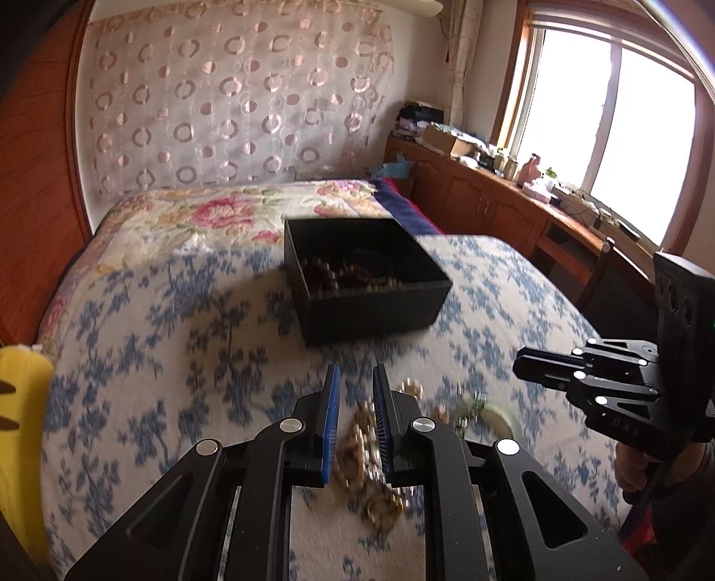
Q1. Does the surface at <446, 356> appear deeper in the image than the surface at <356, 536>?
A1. yep

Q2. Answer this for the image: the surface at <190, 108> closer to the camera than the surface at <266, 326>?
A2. nope

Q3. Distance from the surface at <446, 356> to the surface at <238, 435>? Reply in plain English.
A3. A string stretched from the surface at <238, 435> to the surface at <446, 356> would measure 185mm.

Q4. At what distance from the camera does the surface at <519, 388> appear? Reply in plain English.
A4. Along the camera's viewing axis, the surface at <519, 388> is 221mm out.

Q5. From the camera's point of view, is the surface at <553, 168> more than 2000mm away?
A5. nope

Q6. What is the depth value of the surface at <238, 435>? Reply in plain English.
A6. The depth at the surface at <238, 435> is 157mm.

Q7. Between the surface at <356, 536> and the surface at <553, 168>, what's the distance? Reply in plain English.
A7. A straight line from the surface at <356, 536> to the surface at <553, 168> would be 1877mm long.

